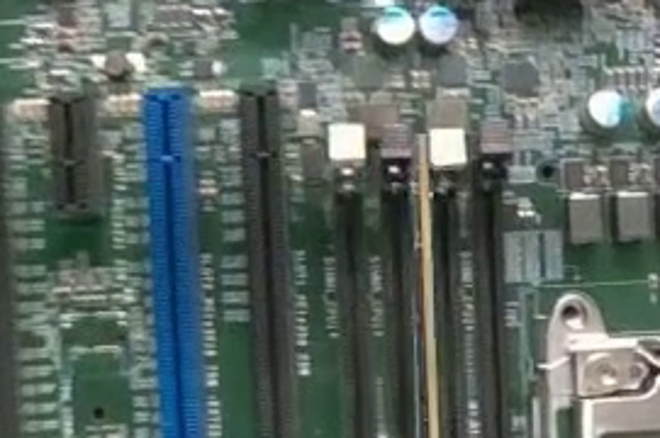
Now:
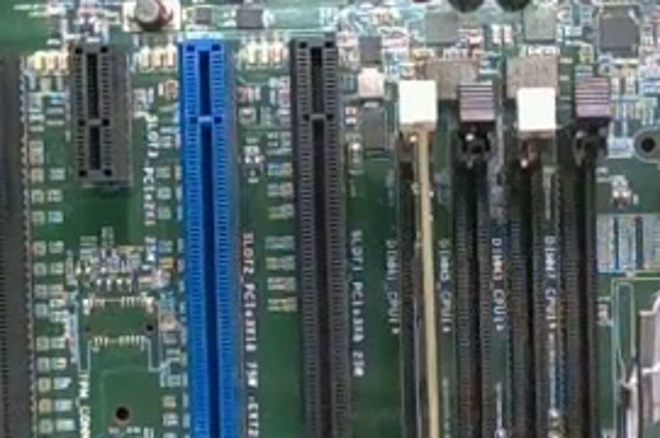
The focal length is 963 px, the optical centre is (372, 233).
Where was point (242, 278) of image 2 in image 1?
[202, 294]
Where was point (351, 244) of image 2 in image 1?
[295, 262]
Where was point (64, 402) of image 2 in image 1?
[48, 405]
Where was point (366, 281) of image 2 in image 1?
[308, 293]
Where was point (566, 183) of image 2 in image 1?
[476, 206]
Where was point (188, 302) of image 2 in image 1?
[155, 315]
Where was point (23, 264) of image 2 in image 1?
[8, 285]
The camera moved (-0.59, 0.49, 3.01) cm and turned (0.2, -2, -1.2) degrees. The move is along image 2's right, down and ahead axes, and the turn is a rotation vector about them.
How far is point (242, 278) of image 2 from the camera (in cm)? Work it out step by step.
In image 1: (202, 294)
Lens distortion: small
Corrected for the turn = (202, 294) rotated by (-0.2, 2, 1.2) degrees = (235, 294)
Parallax in y = 294 - 278 = 16 px
Pixels from centre = 294 - 233 = 61 px
Depth = (focal length * move down - pixels from centre * move ahead) / parallax = (963 * 0.49 - 61 * 3.01) / 16 = (471.87 - 183.61) / 16 = 288.26 / 16 = 18.0 cm
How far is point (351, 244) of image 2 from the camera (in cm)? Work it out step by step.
In image 1: (295, 262)
Lens distortion: small
Corrected for the turn = (295, 262) rotated by (-0.2, 2, 1.2) degrees = (328, 264)
Parallax in x = 328 - 351 = -23 px
Pixels from centre = 328 - 372 = -44 px
Depth = (focal length * move right - pixels from centre * move ahead) / parallax = (963 * (-0.59) - (-44) * 3.01) / (-23) = (-568.17 - (-132.44)) / (-23) = -435.73 / (-23) = 18.9 cm
